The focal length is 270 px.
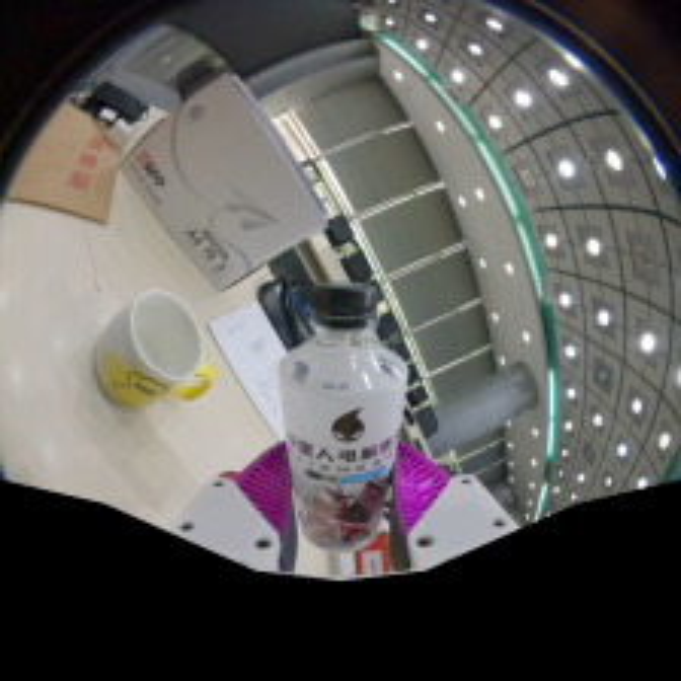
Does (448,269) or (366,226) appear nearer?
(366,226)

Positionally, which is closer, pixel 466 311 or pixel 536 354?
pixel 536 354

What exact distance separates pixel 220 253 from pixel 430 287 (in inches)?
210.37

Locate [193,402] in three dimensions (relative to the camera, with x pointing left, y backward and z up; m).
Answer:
(0.178, -0.274, -0.076)

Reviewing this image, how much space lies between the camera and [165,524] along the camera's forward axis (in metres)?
0.152

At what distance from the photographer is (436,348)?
5.939 meters

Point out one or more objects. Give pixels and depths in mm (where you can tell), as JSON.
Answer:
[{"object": "capped water bottle", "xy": [348, 399]}, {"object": "bench", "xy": [92, 290]}, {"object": "yellow-banded cup", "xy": [153, 348], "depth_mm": 219}]

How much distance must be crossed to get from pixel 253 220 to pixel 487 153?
136.36 inches

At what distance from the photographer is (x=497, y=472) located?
7.237 m

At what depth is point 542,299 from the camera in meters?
2.813

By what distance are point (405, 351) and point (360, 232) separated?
262.9cm

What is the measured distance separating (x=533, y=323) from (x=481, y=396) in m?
1.582

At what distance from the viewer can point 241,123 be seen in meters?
0.237

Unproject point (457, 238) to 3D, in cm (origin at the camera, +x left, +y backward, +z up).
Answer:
(-232.4, -472.4, 202.3)

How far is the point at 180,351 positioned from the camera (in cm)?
21.5

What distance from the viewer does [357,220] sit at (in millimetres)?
4571

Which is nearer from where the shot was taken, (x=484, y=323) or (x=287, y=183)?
(x=287, y=183)

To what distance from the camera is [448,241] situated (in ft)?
15.607
